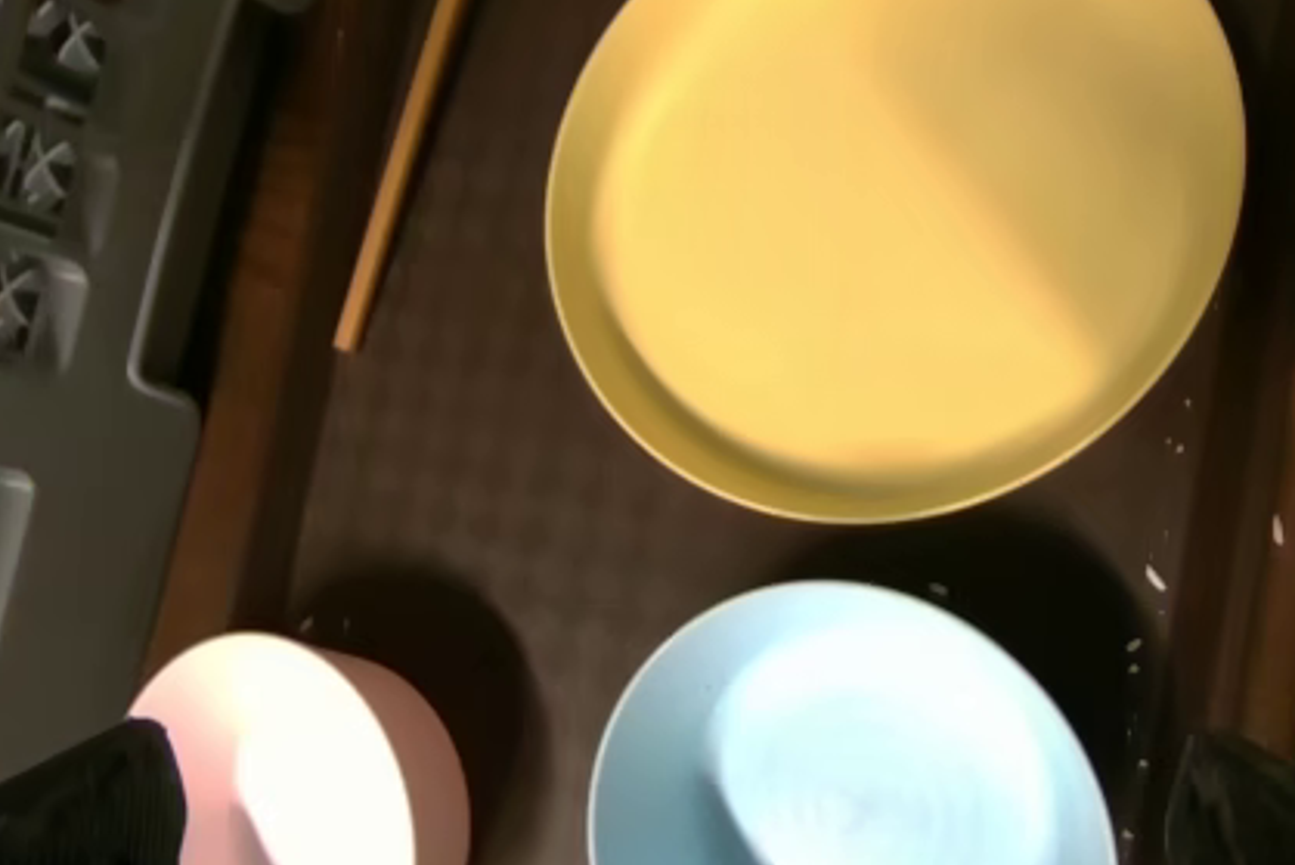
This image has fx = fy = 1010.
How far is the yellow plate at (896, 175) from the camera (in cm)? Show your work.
True size ≈ 18.4 cm
Edges: (549, 206), (1237, 206)
Size in pixels = 1237 - 549 = 688 px
Distance from the camera = focal length * true size / size in pixels = 1010 * 18.4 / 688 = 27.0 cm
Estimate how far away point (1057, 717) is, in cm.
22.6
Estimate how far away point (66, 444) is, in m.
0.336
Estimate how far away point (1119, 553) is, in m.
0.251
